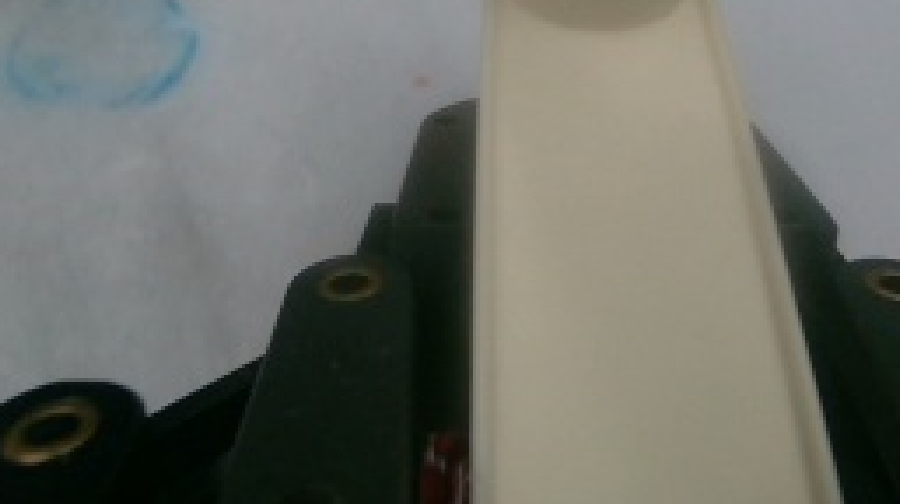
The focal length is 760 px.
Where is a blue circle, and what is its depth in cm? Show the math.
Position in the image: (106, 43)
Endpoints: (12, 45), (197, 45)
Size in the image = 197 - 12 = 185 px
Physical size: about 4.8 cm
Depth = focal length * physical size / size in the image = 760 * 4.8 / 185 = 19.7 cm
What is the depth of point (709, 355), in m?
0.071
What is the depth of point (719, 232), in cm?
8.0
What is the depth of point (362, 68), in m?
0.205
